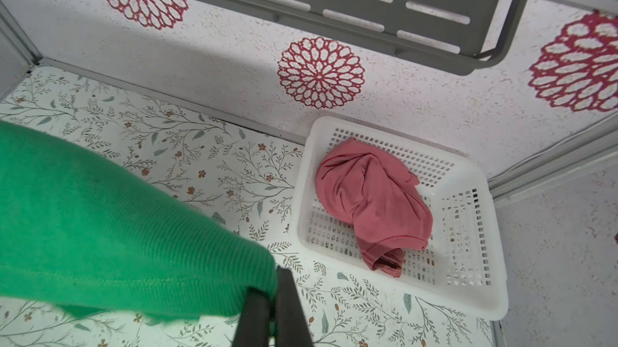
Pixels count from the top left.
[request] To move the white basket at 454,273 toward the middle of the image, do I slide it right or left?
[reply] Left
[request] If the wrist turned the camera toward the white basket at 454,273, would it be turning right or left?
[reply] Right
